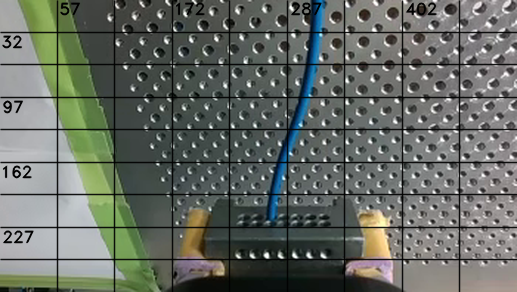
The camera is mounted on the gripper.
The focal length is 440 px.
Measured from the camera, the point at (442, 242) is 44.9 cm away.
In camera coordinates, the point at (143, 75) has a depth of 38.1 cm.
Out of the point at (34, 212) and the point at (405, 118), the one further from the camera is the point at (34, 212).
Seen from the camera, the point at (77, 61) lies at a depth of 37.7 cm.
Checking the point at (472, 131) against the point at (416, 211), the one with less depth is the point at (472, 131).
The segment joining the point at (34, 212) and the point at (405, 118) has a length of 39.9 cm.
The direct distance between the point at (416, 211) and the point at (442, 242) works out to 5.6 cm.
